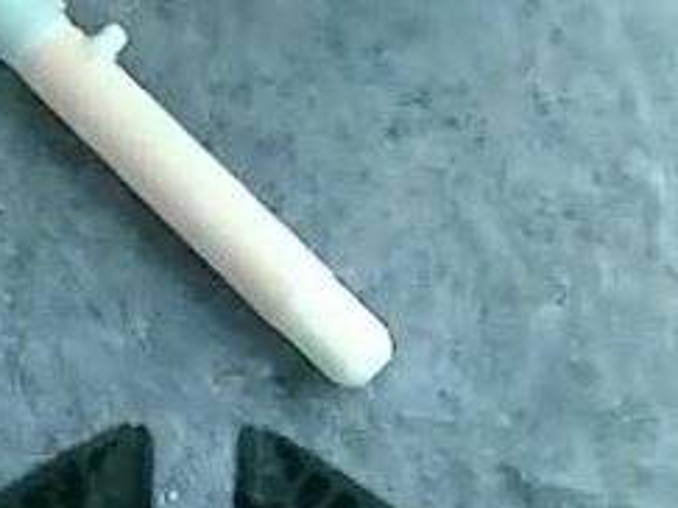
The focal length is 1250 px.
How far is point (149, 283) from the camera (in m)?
0.197
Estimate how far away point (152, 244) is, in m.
0.199
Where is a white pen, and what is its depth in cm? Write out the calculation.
Pixel: (71, 68)
Edges: (36, 94), (99, 31)
Apparent span = sqrt((99 - 36)**2 + (94 - 31)**2) = 89 px
True span ~ 1.4 cm
Distance from the camera = focal length * true span / apparent span = 1250 * 1.4 / 89 = 19.7 cm
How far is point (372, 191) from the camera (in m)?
0.202
